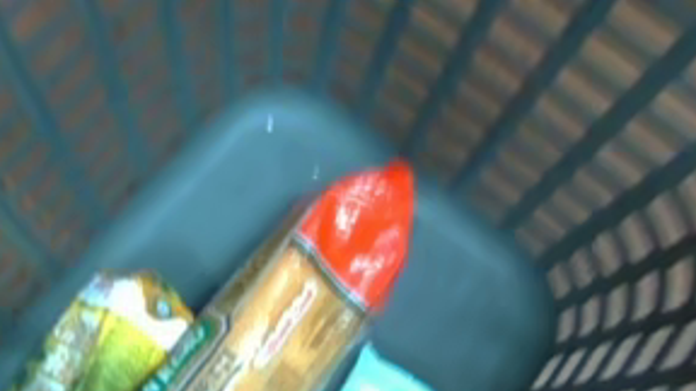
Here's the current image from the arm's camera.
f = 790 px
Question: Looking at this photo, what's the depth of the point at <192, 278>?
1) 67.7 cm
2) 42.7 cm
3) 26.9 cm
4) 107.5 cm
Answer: 2)

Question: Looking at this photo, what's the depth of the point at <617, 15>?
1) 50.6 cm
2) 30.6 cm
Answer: 2)

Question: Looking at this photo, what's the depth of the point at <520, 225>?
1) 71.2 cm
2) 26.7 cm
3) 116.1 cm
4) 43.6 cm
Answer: 4)

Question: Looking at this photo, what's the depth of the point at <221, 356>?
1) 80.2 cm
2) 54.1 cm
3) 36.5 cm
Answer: 3)

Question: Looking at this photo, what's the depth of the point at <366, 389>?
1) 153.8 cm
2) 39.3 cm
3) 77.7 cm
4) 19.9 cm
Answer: 2)

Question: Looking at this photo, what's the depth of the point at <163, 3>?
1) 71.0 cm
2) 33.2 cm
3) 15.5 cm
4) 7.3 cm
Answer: 2)

